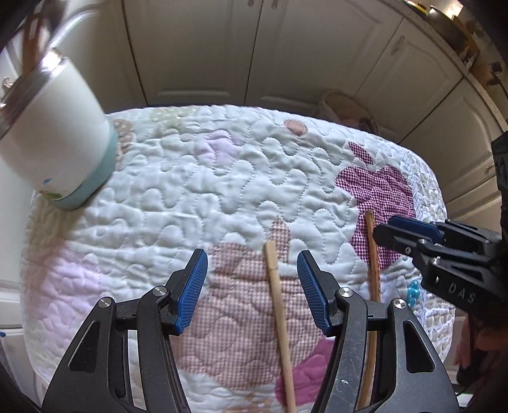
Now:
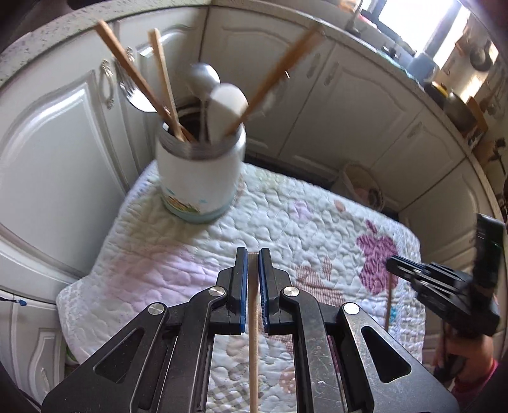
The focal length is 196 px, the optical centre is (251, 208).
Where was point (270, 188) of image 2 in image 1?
[167, 128]
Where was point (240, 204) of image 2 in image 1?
[124, 164]
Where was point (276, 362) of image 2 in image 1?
[207, 399]
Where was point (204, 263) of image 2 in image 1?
[83, 262]
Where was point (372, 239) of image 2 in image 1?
[367, 174]
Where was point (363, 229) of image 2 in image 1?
[347, 158]
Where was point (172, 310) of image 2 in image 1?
on the gripper
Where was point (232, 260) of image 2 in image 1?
[112, 251]
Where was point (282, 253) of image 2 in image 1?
[183, 226]
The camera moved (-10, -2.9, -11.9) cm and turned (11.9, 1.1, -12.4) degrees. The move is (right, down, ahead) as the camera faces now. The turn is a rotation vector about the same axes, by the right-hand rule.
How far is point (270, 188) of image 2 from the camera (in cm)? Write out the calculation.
Same point in image 1: (167, 128)
Lens distortion: too large to triangulate
Depth ≈ 29.9 cm
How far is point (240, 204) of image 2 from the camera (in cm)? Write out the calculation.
Same point in image 1: (124, 164)
Lens distortion: too large to triangulate
Depth ≈ 27.7 cm
